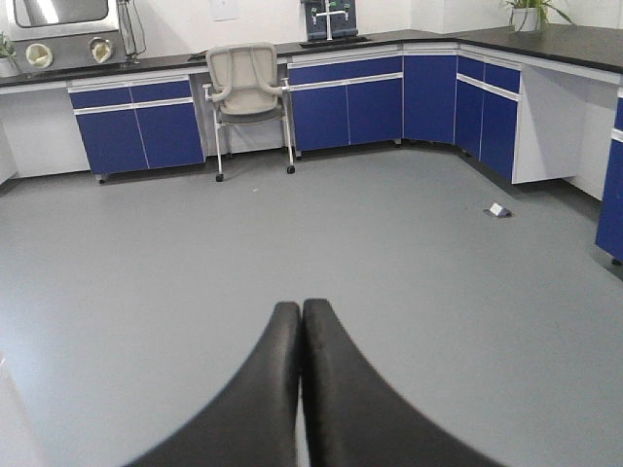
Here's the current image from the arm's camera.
I want to know how far the chair @ column 243, row 84 is from the camera.
[A] 21 ft
[B] 10 ft
B

From the camera, how far is the surface at column 311, row 201?
[A] 19 ft
[B] 9 ft
B

What's the straight distance from the surface at column 398, row 76 over to the chair @ column 243, row 84?
[A] 3 ft
[B] 6 ft
A

Check which of the surface at column 322, row 360 and the surface at column 458, row 159 is farther from the camera.
[A] the surface at column 458, row 159
[B] the surface at column 322, row 360
A

Which is farther away in this picture, the surface at column 207, row 32 or the surface at column 40, row 309?
[A] the surface at column 207, row 32
[B] the surface at column 40, row 309
A

Determine whether the surface at column 32, row 22 is positioned at a distance of less than 6.2 ft from the camera.
[A] No
[B] Yes
A

